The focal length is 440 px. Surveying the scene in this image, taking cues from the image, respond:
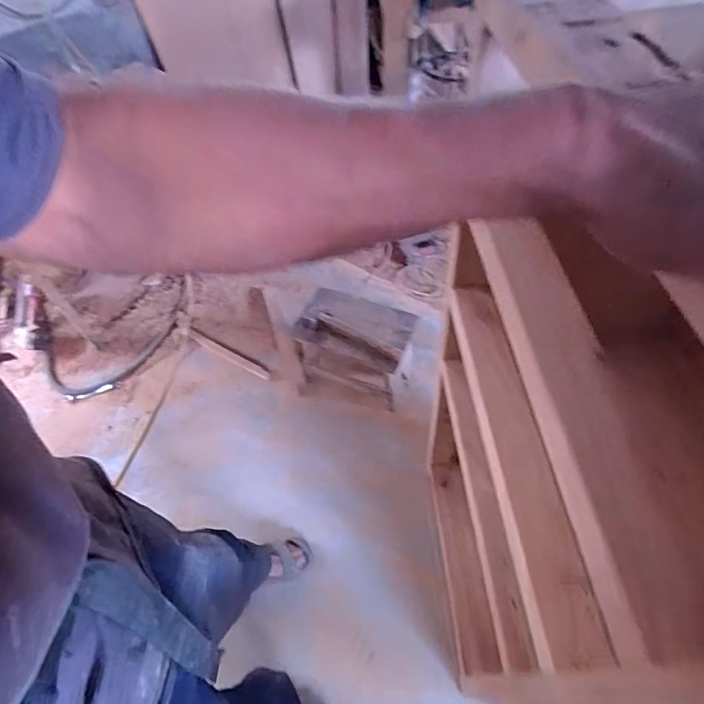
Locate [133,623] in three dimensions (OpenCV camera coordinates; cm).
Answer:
(-16.7, 20.7, 33.5)

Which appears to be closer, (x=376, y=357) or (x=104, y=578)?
(x=104, y=578)

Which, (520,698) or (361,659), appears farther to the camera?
(361,659)

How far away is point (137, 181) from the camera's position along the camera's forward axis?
0.20 meters

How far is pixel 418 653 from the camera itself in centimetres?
109.8

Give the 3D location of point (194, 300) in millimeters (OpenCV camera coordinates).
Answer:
(-668, -220, 1865)

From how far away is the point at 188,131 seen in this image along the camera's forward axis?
189mm

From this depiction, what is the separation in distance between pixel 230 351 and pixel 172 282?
492 mm

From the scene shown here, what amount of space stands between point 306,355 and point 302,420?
23.6 cm

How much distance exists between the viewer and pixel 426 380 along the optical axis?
151.9 cm

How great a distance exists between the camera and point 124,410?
1.57m

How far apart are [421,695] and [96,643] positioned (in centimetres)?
102.3

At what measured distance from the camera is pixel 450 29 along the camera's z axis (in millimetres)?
2101

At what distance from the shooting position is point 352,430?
1.46 meters

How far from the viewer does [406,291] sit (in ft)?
6.43

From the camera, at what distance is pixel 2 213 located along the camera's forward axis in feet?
0.58

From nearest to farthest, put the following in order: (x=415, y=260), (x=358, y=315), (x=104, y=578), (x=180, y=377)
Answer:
(x=104, y=578), (x=358, y=315), (x=180, y=377), (x=415, y=260)

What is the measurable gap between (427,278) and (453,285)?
1454mm

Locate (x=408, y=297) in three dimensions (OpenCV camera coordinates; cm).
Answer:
(25.0, -24.2, 195.0)

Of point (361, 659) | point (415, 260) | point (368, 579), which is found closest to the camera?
point (361, 659)

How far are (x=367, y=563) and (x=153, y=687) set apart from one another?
94.1 cm

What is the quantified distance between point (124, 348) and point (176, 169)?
1758mm

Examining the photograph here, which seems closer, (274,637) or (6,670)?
(6,670)
